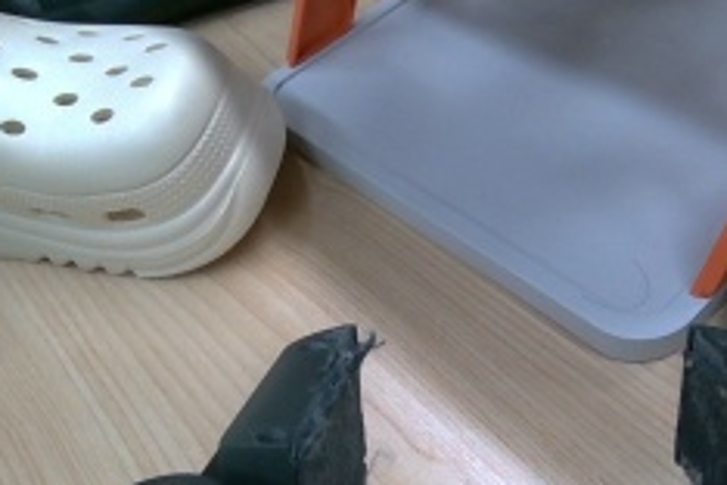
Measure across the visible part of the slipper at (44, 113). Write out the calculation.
Physical size ≈ 9.8 cm
Endpoints: (28, 259), (55, 21)
Apparent size = √((55 - 28)² + (259 - 21)²) = 240 px
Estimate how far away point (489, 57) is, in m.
0.317
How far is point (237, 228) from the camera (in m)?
0.262
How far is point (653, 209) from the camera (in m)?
0.245
